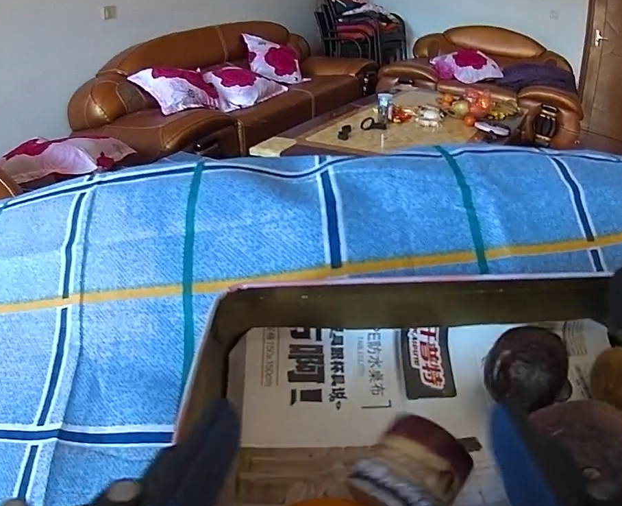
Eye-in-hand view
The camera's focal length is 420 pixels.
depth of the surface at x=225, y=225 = 0.23 m
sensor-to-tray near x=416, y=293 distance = 0.17 m
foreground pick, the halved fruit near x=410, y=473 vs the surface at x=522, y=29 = the halved fruit near x=410, y=473
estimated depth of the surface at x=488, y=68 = 2.81 m
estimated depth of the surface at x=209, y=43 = 2.53 m
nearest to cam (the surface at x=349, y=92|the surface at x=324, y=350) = the surface at x=324, y=350
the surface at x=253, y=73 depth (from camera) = 2.45 m
